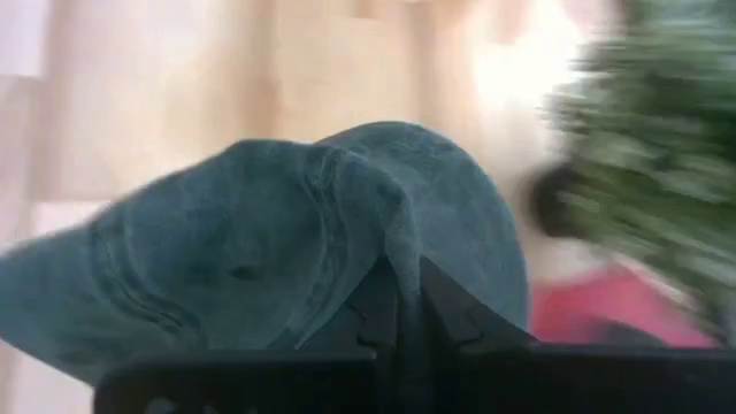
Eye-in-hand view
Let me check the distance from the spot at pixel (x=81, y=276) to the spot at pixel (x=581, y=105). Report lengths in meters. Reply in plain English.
The spot at pixel (x=81, y=276) and the spot at pixel (x=581, y=105) sit about 0.249 m from each other.
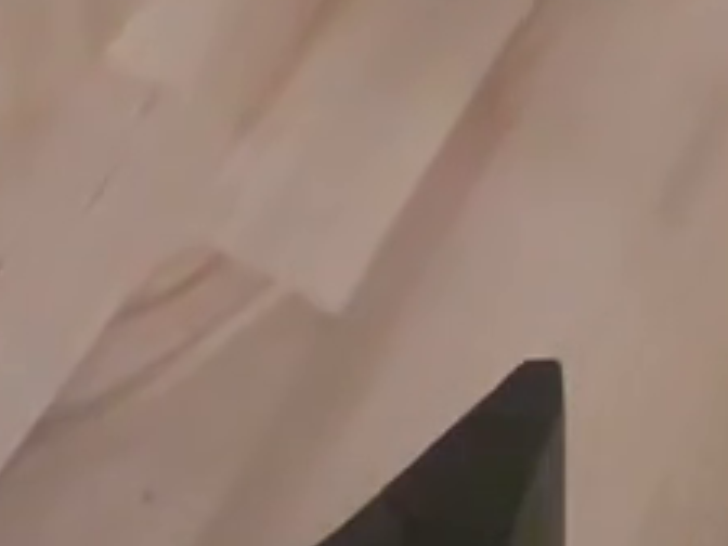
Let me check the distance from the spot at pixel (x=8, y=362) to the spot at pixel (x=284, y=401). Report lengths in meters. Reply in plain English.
The spot at pixel (x=8, y=362) and the spot at pixel (x=284, y=401) sit about 0.063 m from each other.
